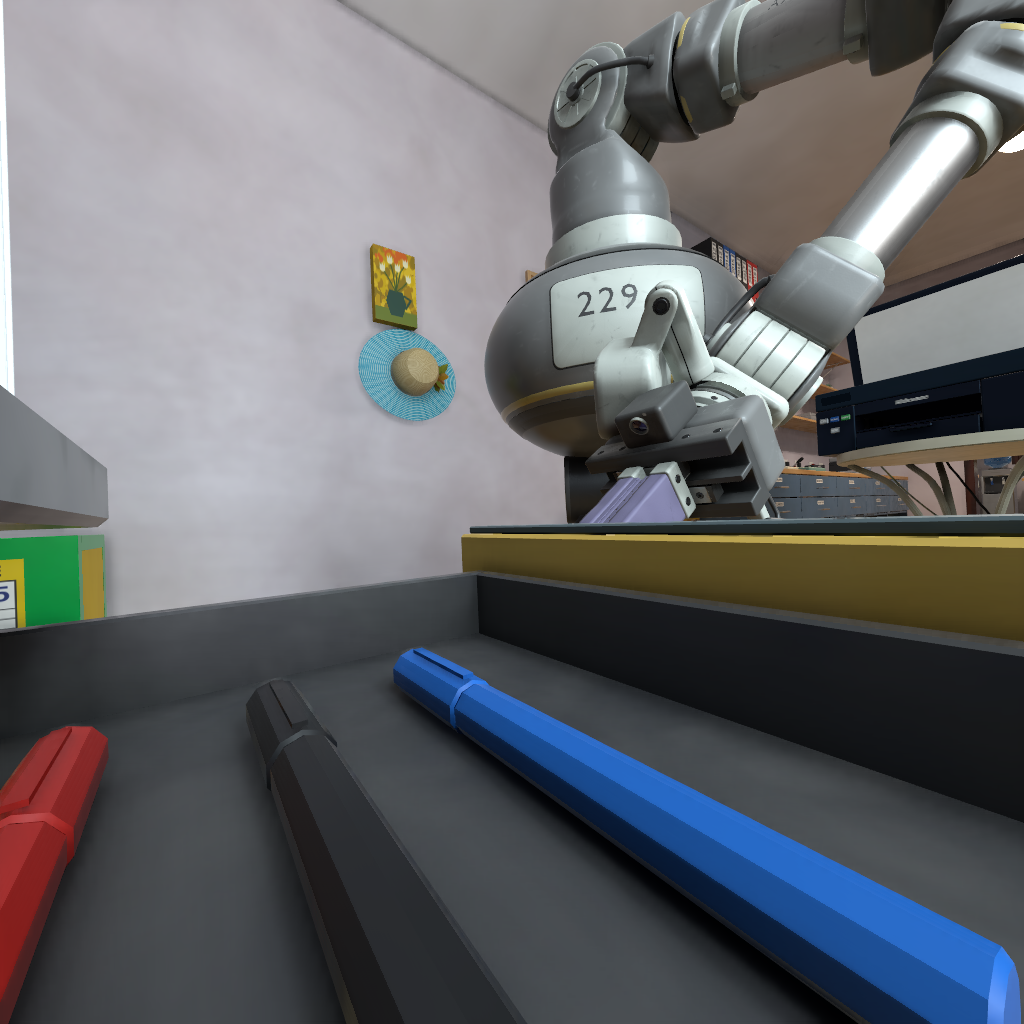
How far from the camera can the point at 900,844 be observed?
0.232 ft

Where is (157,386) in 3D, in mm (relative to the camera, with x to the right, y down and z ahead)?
(-1094, -387, 1366)

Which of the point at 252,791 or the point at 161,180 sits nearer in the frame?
the point at 252,791

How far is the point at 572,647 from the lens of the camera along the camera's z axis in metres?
0.161

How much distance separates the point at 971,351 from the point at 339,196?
2.117 meters

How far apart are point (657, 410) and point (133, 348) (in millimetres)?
1700

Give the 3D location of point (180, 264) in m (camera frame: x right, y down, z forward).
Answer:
(-1.057, -0.789, 1.411)

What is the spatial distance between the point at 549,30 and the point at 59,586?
264.0cm

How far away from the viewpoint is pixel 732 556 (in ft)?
0.396

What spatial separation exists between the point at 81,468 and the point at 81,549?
120.8 cm

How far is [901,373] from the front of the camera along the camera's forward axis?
4.256 feet

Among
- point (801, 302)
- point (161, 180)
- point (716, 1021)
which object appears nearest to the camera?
point (716, 1021)

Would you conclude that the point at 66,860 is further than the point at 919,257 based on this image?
No

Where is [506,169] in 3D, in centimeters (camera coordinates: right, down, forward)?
(-2.7, -170.7, 220.6)

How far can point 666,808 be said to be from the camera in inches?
2.50

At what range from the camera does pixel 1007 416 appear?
0.951 metres

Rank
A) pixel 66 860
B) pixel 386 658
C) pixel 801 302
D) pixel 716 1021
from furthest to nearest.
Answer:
pixel 801 302 > pixel 386 658 > pixel 66 860 > pixel 716 1021

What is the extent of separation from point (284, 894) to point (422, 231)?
2.277 metres

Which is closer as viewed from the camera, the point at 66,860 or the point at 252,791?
the point at 66,860

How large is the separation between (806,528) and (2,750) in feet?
0.706

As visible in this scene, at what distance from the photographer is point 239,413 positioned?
1492 mm

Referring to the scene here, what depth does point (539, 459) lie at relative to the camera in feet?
7.429

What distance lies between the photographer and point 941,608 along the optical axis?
8.7 cm
